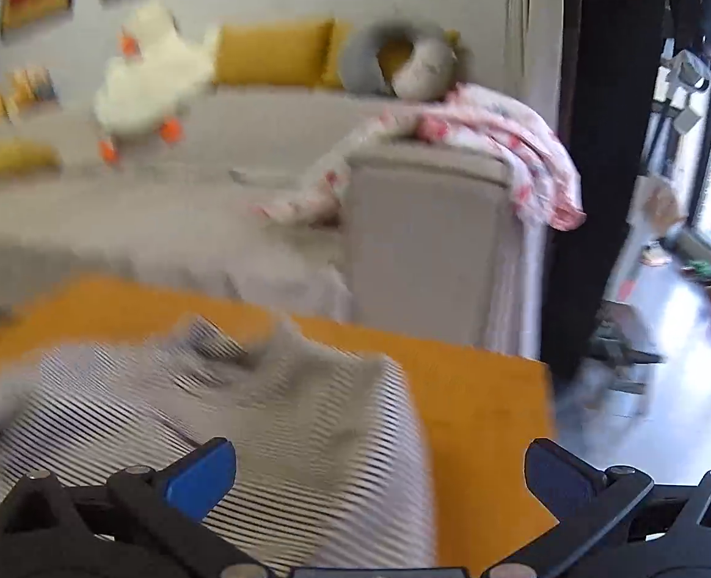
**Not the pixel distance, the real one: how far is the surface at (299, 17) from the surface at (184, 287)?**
104.7 centimetres

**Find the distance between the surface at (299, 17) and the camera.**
130.2 centimetres

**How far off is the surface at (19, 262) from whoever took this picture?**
89.2 centimetres

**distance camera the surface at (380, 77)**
114.4 centimetres

